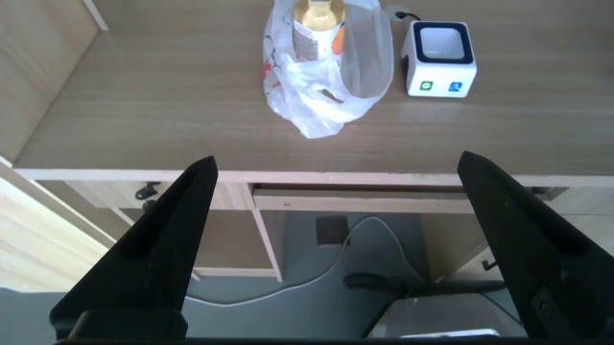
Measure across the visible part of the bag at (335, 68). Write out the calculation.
Real size ≈ 20.6 cm
Edge pixels: (264, 68), (393, 68)
Size in the image = 393 - 264 = 129 px
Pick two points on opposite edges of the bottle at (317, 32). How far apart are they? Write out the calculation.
Real size ≈ 7.0 cm
Edge pixels: (293, 32), (344, 32)
Size in the image = 344 - 293 = 51 px
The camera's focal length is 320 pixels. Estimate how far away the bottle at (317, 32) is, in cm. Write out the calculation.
Depth = focal length * real size / size in the image = 320 * 7.0 / 51 = 43.9 cm
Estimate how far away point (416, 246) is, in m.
1.117
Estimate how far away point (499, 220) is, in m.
0.100
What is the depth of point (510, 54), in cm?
58.4
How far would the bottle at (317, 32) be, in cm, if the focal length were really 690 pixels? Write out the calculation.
Depth = focal length * real size / size in the image = 690 * 7.0 / 51 = 94.7 cm
